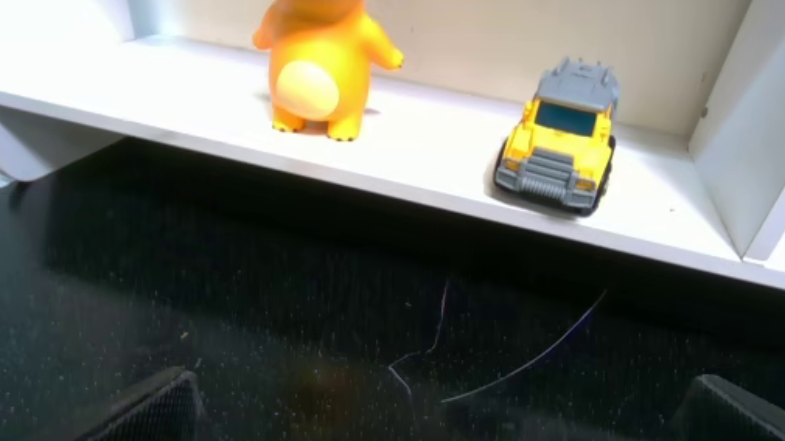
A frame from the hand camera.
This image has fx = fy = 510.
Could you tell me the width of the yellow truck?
around 5.4 centimetres
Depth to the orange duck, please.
around 30.4 centimetres
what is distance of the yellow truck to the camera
around 27.9 centimetres
